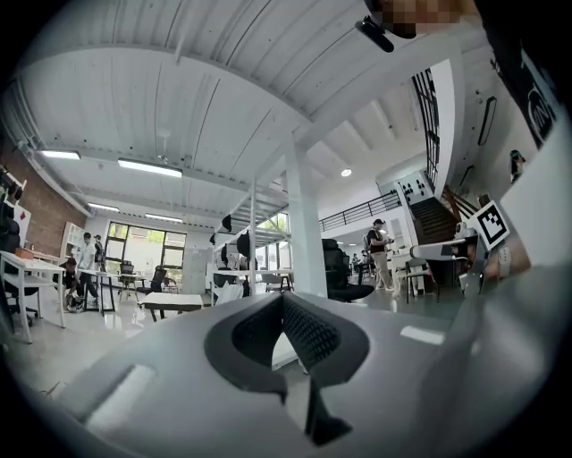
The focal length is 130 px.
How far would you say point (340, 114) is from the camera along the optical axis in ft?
4.289

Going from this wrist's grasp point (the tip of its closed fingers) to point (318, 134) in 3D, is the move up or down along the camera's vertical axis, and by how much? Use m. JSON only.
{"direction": "up", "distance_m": 1.325}

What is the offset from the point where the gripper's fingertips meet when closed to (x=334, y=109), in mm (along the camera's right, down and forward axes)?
(615, -1462, 1152)

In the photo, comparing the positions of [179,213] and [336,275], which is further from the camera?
[179,213]

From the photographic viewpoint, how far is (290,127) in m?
1.775

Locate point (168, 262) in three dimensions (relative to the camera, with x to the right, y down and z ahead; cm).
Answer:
(-408.5, 129.7, 387.1)

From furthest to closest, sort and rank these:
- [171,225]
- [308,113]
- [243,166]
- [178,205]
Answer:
[171,225] > [178,205] > [243,166] > [308,113]

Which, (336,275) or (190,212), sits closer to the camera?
(336,275)

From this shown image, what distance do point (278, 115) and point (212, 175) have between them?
1.825m

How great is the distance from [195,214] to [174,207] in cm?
69.9

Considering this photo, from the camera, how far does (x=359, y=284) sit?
5.182 feet

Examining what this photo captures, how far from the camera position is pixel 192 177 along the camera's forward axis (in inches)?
90.62

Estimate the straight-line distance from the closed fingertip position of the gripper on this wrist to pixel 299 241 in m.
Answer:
1.264

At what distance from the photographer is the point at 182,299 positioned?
1345 mm

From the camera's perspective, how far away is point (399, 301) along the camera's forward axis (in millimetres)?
1702

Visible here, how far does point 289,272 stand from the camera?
1.412 meters

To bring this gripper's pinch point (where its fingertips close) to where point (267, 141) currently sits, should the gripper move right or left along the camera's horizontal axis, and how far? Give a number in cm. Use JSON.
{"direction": "left", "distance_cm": 26.1}

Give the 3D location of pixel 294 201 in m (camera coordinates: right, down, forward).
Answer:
(0.132, -0.284, 1.529)

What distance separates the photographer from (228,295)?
1.154 m

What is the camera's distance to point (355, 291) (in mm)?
1331

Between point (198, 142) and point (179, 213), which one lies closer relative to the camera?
point (198, 142)

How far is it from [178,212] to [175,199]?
0.463 metres

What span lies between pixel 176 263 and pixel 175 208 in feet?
6.523

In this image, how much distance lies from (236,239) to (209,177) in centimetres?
177.3

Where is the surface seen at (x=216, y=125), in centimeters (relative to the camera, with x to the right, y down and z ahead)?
(-97.8, -149.0, 159.9)

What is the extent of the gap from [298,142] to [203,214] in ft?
12.794

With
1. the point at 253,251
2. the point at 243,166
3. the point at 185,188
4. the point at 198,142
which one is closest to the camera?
the point at 253,251
